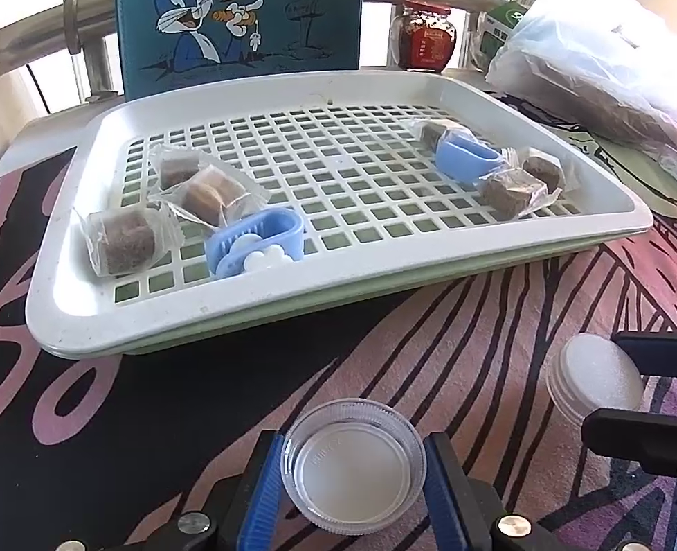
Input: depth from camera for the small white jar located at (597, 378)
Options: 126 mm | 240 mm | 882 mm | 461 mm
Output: 126 mm
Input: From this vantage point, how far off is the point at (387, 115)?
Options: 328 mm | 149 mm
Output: 328 mm
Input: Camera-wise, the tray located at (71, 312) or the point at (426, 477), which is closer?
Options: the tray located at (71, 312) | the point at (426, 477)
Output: the point at (426, 477)
